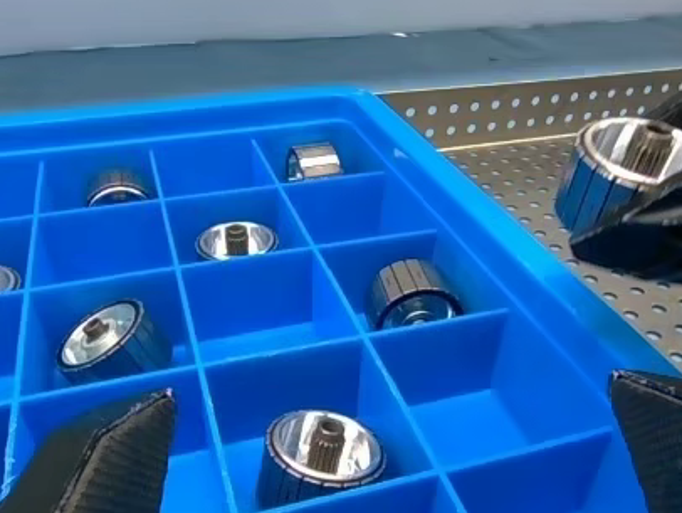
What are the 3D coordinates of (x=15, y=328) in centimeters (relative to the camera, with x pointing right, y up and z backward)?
(-11.4, -2.5, -22.7)

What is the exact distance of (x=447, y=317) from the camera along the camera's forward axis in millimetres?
235

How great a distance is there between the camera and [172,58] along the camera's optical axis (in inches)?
22.93

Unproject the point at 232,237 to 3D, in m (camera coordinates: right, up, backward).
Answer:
(-0.045, 0.007, -0.274)

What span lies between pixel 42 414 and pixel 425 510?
0.11m

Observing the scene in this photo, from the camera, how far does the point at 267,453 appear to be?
177 millimetres

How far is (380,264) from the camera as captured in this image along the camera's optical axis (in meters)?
0.26

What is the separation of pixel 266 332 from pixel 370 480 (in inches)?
3.90

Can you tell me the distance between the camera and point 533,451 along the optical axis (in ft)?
0.55

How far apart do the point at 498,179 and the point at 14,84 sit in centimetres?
37.7

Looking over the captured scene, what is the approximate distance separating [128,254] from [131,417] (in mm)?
210

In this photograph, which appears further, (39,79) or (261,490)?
(39,79)

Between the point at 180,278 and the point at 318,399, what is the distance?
66 millimetres

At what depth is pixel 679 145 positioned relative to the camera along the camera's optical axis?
15.9 centimetres

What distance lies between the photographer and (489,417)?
8.72 inches

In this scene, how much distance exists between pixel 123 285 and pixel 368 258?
0.09 m

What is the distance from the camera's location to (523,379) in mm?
211

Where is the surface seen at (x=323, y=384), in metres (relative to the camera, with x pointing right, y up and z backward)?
(-0.006, -0.041, -0.209)

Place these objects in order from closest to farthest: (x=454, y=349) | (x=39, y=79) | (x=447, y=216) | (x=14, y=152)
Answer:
1. (x=454, y=349)
2. (x=447, y=216)
3. (x=14, y=152)
4. (x=39, y=79)

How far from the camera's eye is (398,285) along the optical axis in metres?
0.24

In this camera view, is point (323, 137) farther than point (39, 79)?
No

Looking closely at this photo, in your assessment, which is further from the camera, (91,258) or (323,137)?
(323,137)

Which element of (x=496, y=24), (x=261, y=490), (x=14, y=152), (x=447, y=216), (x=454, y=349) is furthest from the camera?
(x=496, y=24)
